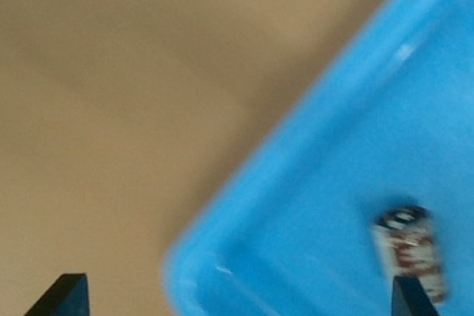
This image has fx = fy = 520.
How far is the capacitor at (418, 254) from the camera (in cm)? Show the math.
Physical size ≈ 3.0 cm
Endpoints: (381, 263), (440, 250)
Size in the image = sqrt((440 - 381)^2 + (263 - 250)^2) = 60 px
Distance = focal length * physical size / size in the image = 520 * 3.0 / 60 = 26.0 cm
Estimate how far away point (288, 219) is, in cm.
29.6
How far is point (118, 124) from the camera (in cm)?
30.9
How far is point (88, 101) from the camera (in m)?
0.310
